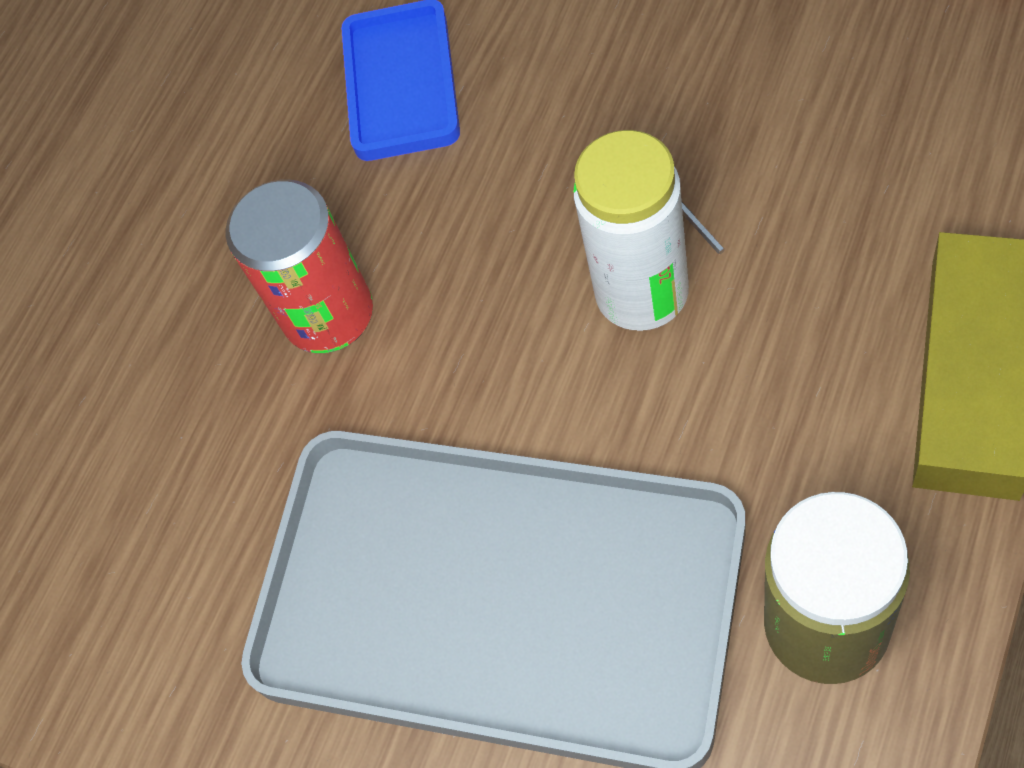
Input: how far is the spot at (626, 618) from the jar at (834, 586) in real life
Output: 18 centimeters
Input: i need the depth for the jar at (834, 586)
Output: It's 71 centimeters away.
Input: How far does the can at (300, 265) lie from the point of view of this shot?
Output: Maybe 86 centimeters.
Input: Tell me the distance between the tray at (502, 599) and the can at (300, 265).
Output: 24 centimeters
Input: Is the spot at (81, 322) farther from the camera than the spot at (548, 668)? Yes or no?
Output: Yes
